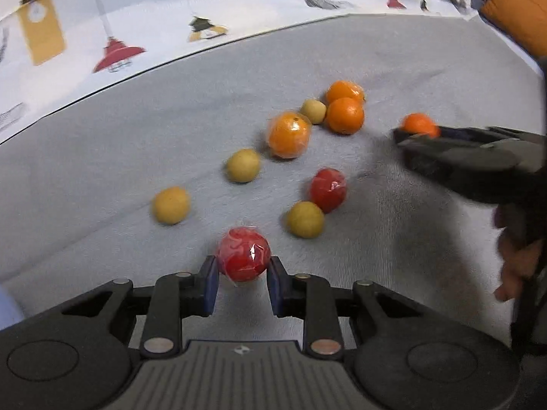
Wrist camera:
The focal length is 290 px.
Not the length, the width: how wide is the wrapped red fruit?
Answer:
2.8 centimetres.
Estimate how far from the lens the wrapped red fruit is.
Answer:
14.0 centimetres.
Please tell me the depth of the grey cloth as seen from the camera.
Answer:
26.7 centimetres.
Distance of the grey cloth near x=100, y=138 relative to the wrapped red fruit near x=244, y=253?
Answer:
21.6 centimetres.
